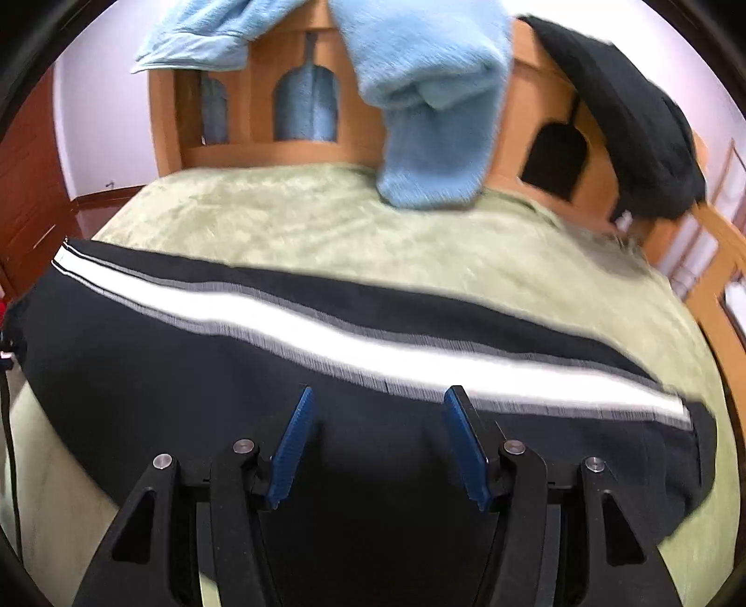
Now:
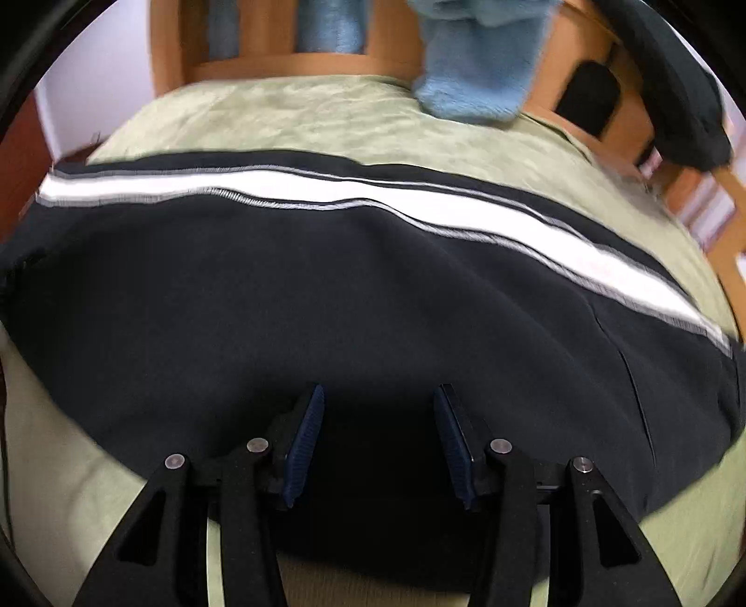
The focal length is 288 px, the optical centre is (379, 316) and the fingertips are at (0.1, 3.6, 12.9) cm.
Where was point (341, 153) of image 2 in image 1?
[293, 265]
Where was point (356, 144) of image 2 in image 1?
[309, 252]
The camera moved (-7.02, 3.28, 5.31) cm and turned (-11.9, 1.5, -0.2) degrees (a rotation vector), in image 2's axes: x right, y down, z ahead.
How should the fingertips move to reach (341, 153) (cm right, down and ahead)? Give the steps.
In image 1: (293, 265)
Lens distortion: large, but it has little effect on this depth
Corrected for the turn = (293, 265) rotated by (11.9, -1.5, 0.2) degrees = (279, 199)
Parallax in x = 279 - 341 = -62 px
Pixels from centre = 279 - 379 = -100 px
Depth = (focal length * move right - pixels from centre * move ahead) / parallax = (288 * (-7.02) - (-100) * 5.31) / (-62) = (-2021.76 - (-531)) / (-62) = -1490.76 / (-62) = 24.0 cm
Right of the camera: about -3.6 cm
Down from the camera: about -15.4 cm
From the fingertips = (right, down, depth) - fingertips = (-3.6, -15.4, 24.0) - (0.1, 3.6, 12.9) = (-3.7, -19.0, 11.1) cm
Between the fingers? no
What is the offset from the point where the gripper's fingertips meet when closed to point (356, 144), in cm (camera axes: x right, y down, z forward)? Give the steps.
In image 1: (309, 252)
Lens distortion: large, but it has little effect on this depth
Corrected for the turn = (309, 252) rotated by (11.9, -1.5, 0.2) degrees = (296, 184)
Parallax in x = 296 - 356 = -60 px
Pixels from centre = 296 - 379 = -83 px
Depth = (focal length * move right - pixels from centre * move ahead) / parallax = (288 * (-7.02) - (-83) * 5.31) / (-60) = (-2021.76 - (-440.73)) / (-60) = -1581.03 / (-60) = 26.4 cm
Right of the camera: about -2.3 cm
Down from the camera: about -18.1 cm
From the fingertips = (right, down, depth) - fingertips = (-2.3, -18.1, 26.4) - (0.1, 3.6, 12.9) = (-2.4, -21.7, 13.5) cm
Between the fingers? no
